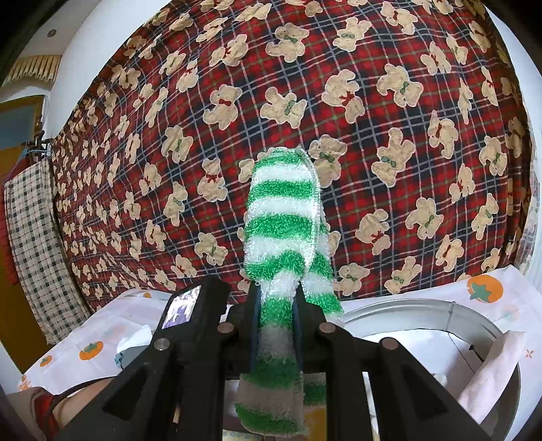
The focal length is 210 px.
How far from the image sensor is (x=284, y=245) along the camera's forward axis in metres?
0.119

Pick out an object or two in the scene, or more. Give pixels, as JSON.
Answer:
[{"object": "checked cloth", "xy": [37, 244]}]

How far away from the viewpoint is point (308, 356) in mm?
65

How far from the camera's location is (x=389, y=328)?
247mm

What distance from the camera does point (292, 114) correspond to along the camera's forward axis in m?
0.263

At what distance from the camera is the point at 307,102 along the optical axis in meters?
0.250

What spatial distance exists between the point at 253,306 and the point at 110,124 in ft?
2.038

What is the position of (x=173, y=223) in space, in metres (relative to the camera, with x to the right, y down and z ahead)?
(-0.202, -0.022, 0.386)

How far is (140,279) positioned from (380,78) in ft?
2.413

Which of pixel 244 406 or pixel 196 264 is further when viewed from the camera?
pixel 196 264

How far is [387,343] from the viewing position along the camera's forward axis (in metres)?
0.063

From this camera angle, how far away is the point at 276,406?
0.067 meters

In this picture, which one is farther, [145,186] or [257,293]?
[145,186]

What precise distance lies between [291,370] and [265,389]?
0.015 meters

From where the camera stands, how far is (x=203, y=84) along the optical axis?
0.879 feet

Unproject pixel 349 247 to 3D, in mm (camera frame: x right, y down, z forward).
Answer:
(124, 22, 323)

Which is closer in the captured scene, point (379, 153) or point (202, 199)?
point (379, 153)

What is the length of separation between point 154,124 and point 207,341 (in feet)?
1.359
